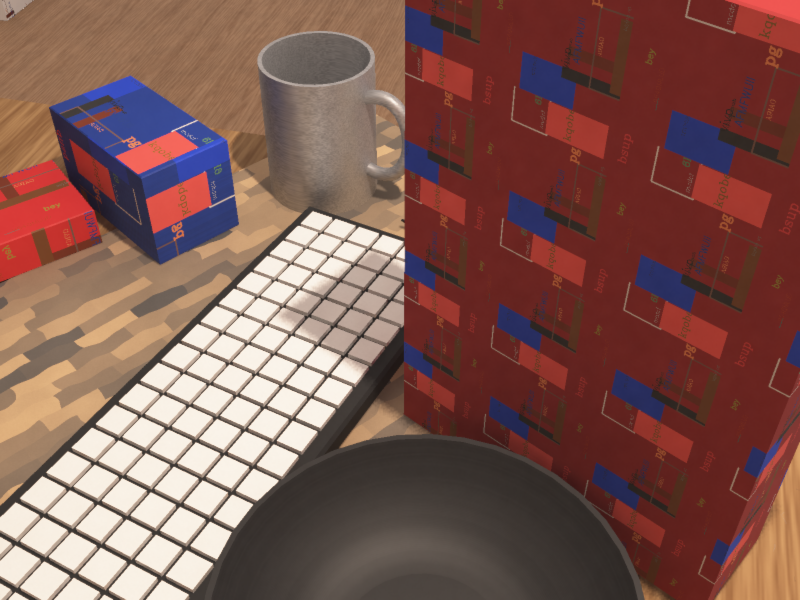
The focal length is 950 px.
> Estimate the depth separation of the box at <147, 167> relative to the keyboard at <213, 422>. Measure in millimetres.
85 mm
> Find the depth of pixel <22, 526>. Measure in millimetres.
478 mm
> Report the depth value at the mug at <324, 121>. Measure in millimetres.
649 mm
> Tell me the distance from the camera to pixel <653, 509>. Measure in millimetres.
443 mm
> how far past pixel <559, 94> is pixel <336, 585>, depth-wise
Measure in millimetres.
110 mm
> Which has the larger distance to the camera, pixel <49, 365> or pixel <628, 589>?
Pixel <49, 365>
